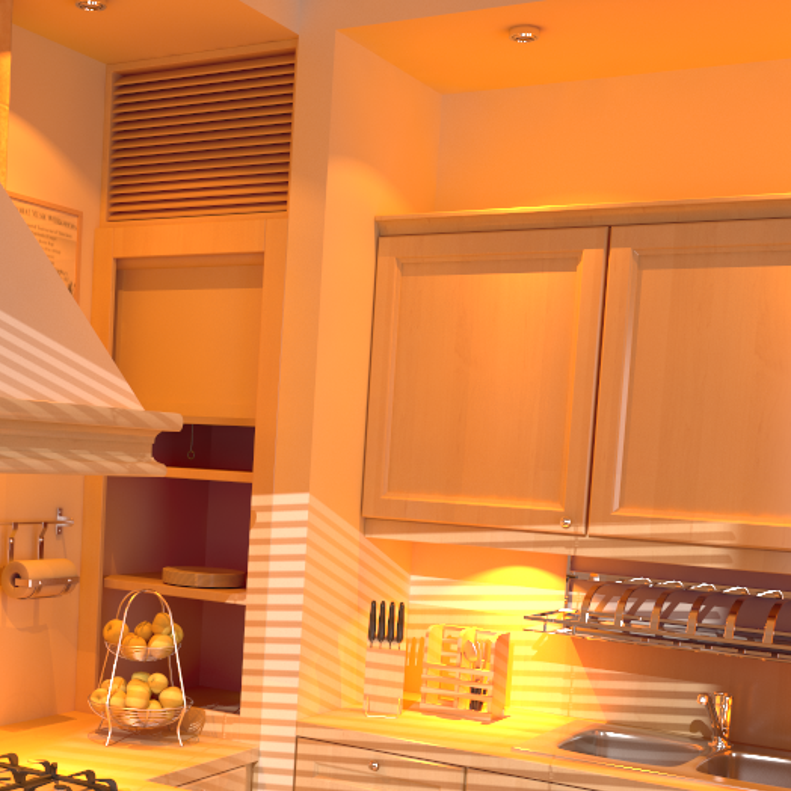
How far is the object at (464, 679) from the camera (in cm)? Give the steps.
Endpoints: (468, 626), (468, 718)
Actual size ≈ 24.2 cm
Size in pixels = 718 - 626 = 92 px
Focal length ≈ 1340 px
Depth = focal length * actual size / size in pixels = 1340 * 24.2 / 92 = 352.5 cm
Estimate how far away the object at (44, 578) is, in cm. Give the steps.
Endpoints: (0, 579), (78, 577)
Actual size ≈ 19.8 cm
Size in pixels = sqrt((78 - 0)^2 + (579 - 577)^2) = 78 px
Depth = focal length * actual size / size in pixels = 1340 * 19.8 / 78 = 340.2 cm
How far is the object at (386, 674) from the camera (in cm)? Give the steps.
Endpoints: (385, 643), (382, 715)
Actual size ≈ 18.7 cm
Size in pixels = sqrt((385 - 382)^2 + (715 - 643)^2) = 72 px
Depth = focal length * actual size / size in pixels = 1340 * 18.7 / 72 = 348.0 cm
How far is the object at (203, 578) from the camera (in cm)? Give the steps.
Endpoints: (161, 575), (244, 579)
Actual size ≈ 22.4 cm
Size in pixels = sqrt((244 - 161)^2 + (579 - 575)^2) = 83 px
Depth = focal length * actual size / size in pixels = 1340 * 22.4 / 83 = 361.6 cm
